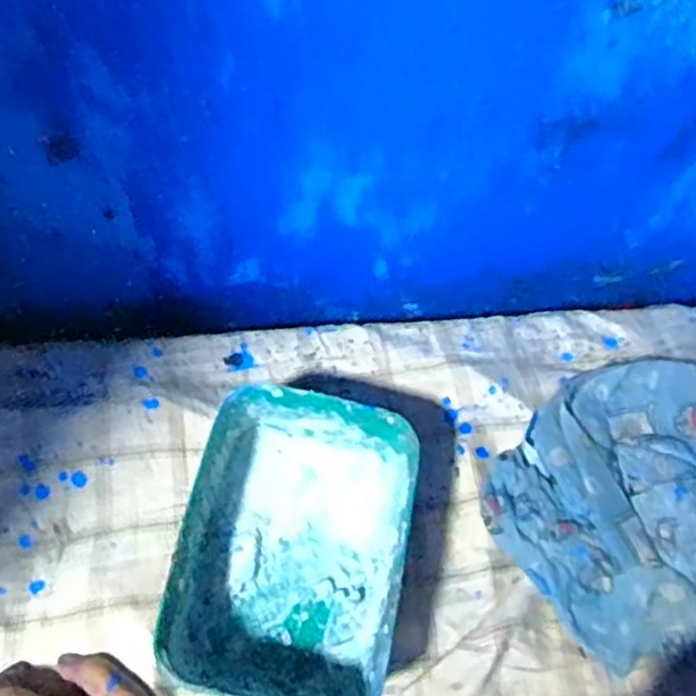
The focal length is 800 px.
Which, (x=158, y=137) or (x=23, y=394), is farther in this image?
(x=23, y=394)

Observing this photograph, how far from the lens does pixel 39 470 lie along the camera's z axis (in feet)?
1.89

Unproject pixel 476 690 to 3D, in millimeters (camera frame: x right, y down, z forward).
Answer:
(85, 227, 532)

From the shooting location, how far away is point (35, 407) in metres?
0.60

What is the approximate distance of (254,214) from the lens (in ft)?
2.07

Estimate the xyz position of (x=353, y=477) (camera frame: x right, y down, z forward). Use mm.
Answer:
(4, 96, 592)

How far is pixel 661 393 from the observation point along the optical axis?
0.64 meters

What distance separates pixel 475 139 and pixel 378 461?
251 millimetres

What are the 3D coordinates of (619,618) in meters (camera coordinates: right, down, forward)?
(0.189, 0.189, 0.566)

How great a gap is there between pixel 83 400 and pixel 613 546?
400 millimetres

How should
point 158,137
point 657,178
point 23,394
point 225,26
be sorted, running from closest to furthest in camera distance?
point 225,26 < point 158,137 < point 23,394 < point 657,178

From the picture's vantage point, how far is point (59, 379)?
2.009ft

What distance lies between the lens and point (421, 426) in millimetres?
639

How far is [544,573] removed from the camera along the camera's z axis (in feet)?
1.83

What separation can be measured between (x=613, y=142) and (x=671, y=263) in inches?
8.19

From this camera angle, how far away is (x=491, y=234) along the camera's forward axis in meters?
0.72

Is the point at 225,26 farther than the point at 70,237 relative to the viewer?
No

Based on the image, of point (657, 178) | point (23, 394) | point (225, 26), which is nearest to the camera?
point (225, 26)

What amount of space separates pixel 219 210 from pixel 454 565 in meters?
0.32

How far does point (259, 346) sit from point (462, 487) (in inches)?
7.82

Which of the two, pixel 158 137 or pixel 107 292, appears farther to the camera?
pixel 107 292

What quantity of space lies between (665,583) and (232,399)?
32.7 centimetres

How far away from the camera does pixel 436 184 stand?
63.9 centimetres
